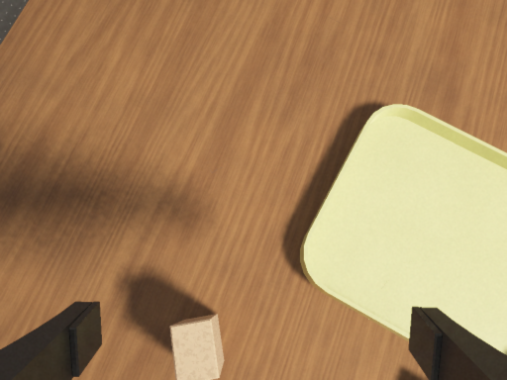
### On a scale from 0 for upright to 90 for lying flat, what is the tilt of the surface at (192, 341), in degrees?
90 deg

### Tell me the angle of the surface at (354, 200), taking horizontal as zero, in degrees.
0 deg

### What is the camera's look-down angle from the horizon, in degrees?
75 deg

